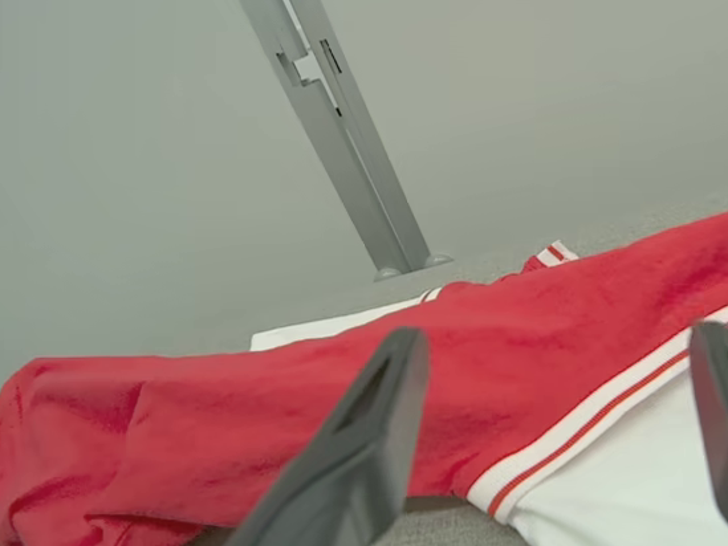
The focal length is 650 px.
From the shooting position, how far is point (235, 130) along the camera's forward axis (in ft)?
2.545

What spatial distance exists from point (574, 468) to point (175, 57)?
2.178 ft

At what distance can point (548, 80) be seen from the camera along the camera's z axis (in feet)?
2.141

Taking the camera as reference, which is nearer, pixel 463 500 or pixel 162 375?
pixel 463 500

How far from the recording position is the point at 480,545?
22.7cm

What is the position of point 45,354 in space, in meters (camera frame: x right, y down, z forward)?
(-0.419, 0.112, 1.010)

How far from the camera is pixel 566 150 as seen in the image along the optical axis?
0.683 metres

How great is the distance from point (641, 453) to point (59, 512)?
0.245 metres

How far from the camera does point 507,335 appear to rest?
0.261 metres

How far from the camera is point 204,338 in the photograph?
52.1cm

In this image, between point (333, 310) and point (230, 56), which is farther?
point (230, 56)

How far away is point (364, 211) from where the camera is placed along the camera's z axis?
2.578 ft

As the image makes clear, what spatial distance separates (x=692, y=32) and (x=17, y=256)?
0.838 meters

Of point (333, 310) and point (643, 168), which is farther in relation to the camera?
point (643, 168)

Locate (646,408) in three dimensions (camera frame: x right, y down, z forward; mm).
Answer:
(101, 50, 221)

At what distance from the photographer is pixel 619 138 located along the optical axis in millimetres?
659

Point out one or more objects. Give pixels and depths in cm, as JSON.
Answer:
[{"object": "white sleeve", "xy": [694, 508], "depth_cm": 18.3}]

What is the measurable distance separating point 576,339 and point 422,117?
19.75 inches
